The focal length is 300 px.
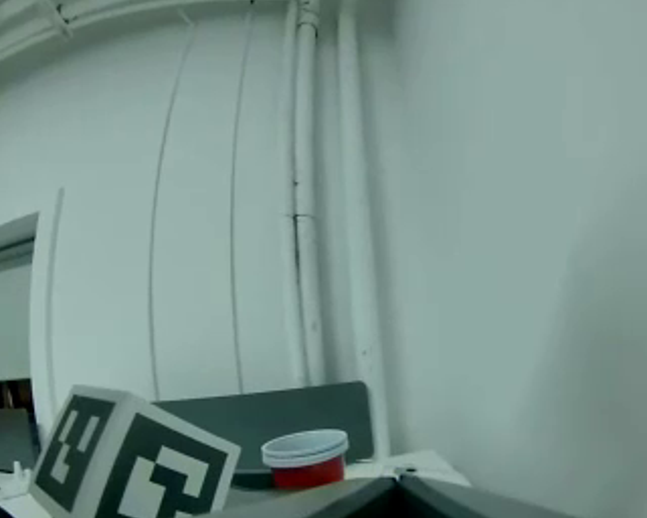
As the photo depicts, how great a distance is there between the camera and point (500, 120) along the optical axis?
0.59 m

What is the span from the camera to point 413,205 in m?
1.14

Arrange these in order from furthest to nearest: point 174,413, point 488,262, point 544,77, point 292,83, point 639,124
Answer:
1. point 292,83
2. point 174,413
3. point 488,262
4. point 544,77
5. point 639,124

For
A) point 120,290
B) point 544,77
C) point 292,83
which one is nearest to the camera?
point 544,77

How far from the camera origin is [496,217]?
2.016 ft

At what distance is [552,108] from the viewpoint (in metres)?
0.43

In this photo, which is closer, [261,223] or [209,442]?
[209,442]

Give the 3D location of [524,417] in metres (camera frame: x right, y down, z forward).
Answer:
(0.393, 0.304, 0.469)

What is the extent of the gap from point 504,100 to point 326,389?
0.84 metres

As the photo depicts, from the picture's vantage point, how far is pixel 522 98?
51.1 cm

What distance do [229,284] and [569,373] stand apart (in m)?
0.99

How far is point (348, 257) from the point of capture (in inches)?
40.18

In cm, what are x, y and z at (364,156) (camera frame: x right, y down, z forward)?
(13.9, -37.1, 112.9)

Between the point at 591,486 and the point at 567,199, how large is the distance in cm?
47.5

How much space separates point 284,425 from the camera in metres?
0.81

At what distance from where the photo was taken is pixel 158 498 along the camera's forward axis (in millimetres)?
104

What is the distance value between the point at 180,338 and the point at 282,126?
812mm

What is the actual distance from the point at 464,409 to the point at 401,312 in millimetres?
400

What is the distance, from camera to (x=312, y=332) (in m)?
0.94

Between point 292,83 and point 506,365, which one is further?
point 292,83

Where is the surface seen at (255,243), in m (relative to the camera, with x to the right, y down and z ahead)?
(-0.230, -0.054, 1.093)

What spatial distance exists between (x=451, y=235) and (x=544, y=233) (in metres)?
0.38

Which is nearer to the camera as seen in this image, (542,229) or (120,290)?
(542,229)
